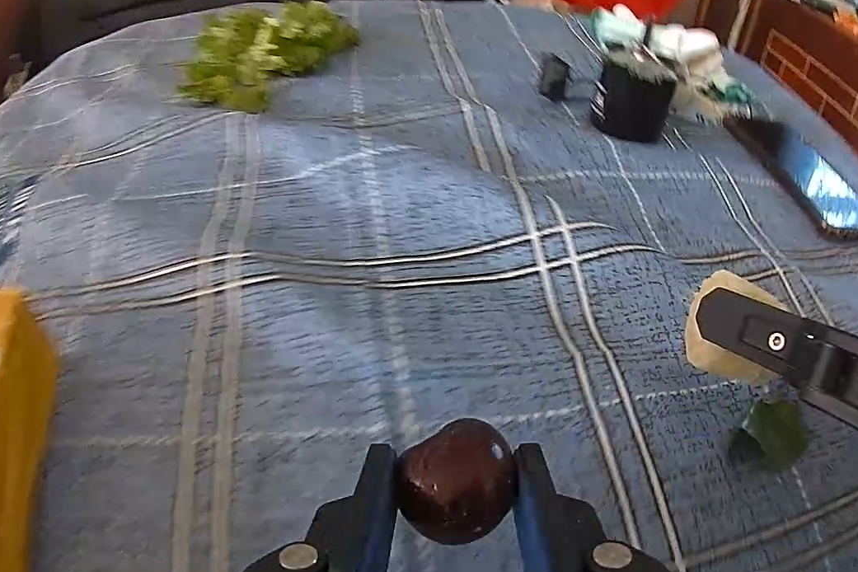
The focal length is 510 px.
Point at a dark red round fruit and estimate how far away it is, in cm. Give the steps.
Pixel: (456, 491)
Edges: (428, 437), (489, 533)
Size in the image = √((489 - 428)² + (533 - 437)²) = 114 px
Actual size ≈ 2.5 cm
Depth = focal length · actual size / size in the image = 510 · 2.5 / 114 = 11.2 cm
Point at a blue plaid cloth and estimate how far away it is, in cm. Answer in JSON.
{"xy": [310, 349], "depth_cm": 19.2}
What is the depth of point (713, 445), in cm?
17.9
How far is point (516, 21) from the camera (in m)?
0.451
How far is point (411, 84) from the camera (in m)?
0.349
